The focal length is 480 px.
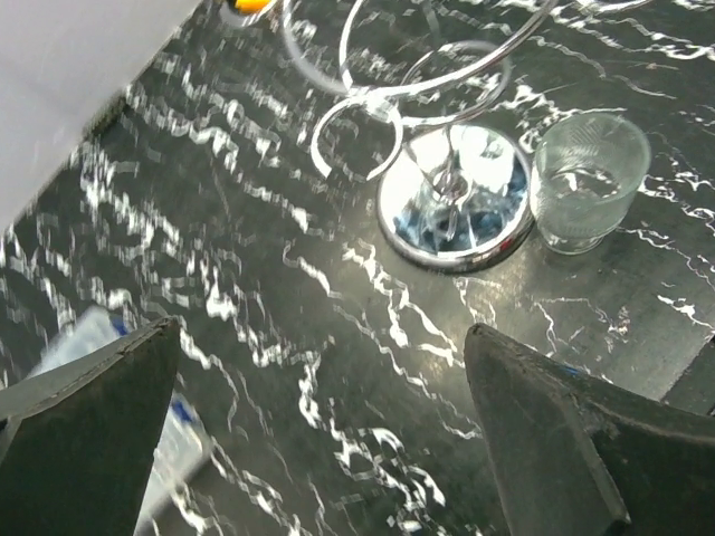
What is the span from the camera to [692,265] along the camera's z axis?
1.286 feet

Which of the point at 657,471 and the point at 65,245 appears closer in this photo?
the point at 657,471

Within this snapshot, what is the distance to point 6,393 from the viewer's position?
0.085 meters

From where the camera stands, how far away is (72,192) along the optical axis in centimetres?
61.8

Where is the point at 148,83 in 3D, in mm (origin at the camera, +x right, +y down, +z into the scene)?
(-285, -251, 638)

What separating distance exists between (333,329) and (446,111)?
24.7cm

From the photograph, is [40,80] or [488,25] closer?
[488,25]

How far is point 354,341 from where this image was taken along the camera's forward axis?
0.448 meters

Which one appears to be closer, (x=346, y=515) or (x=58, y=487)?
(x=58, y=487)

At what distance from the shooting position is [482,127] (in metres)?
0.464

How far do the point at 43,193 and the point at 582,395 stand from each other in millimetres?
731

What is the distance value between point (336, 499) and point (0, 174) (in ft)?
1.895

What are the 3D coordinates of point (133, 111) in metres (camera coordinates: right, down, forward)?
(-0.301, -0.211, 0.630)

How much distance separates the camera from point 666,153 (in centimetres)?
42.3

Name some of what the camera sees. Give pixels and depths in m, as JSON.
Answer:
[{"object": "rack", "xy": [450, 194], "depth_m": 0.451}]

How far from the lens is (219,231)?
0.529 metres

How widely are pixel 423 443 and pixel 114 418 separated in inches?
13.45

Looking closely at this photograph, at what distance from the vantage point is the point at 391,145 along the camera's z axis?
501 millimetres
